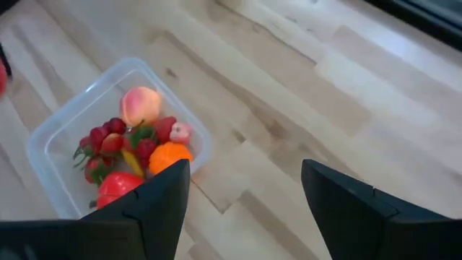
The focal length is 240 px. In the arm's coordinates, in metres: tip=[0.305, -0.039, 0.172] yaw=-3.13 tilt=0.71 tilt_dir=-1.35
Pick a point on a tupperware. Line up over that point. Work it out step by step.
Tupperware: pixel (58, 137)
Spot straight below the gripper: (266, 194)
Offset right in the picture ≈ -0.250 m
Offset up in the picture ≈ 0.066 m
Picture right, in the arm's axes = (cos(yaw), sin(yaw)) = (cos(-3.13), sin(-3.13)) = (-1.000, -0.012)
Picture up, in the arm's axes = (-sin(yaw), cos(yaw)) = (0.012, -1.000)
Move = offset right × picture right + offset up × picture up = -0.250 × (-1.000, -0.012) + 0.066 × (0.012, -1.000) = (0.251, -0.063) m
New position = tip + move = (0.305, -0.039) + (0.251, -0.063) = (0.556, -0.102) m
Distance to move = √(0.251² + (-0.063)²) = 0.259 m
Lined up already (within 0.02 m)? 0.259 ≥ 0.02, so no
